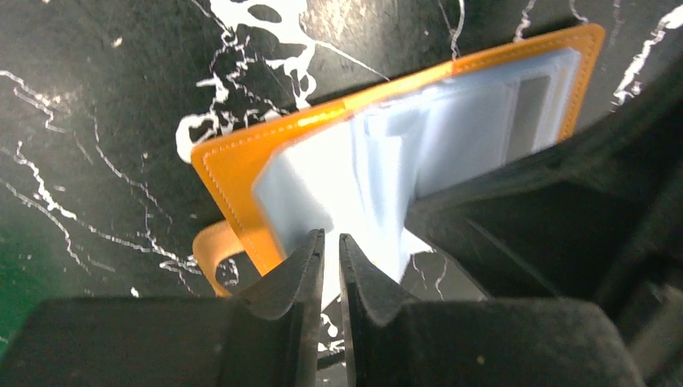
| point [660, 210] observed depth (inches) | 2.8 |
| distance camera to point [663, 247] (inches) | 2.9 |
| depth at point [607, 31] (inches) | 5.4 |
